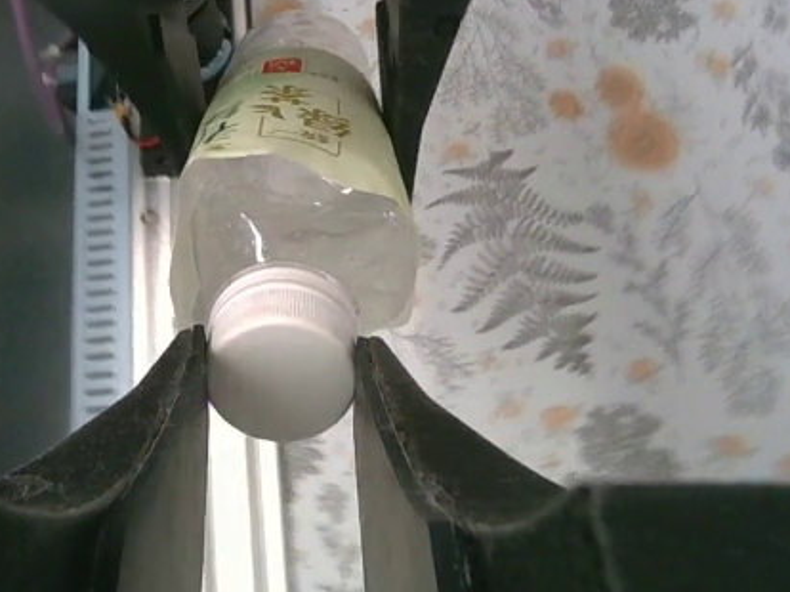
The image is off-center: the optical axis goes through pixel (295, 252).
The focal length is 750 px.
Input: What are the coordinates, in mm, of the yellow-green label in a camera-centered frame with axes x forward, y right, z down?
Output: (198, 2, -38)
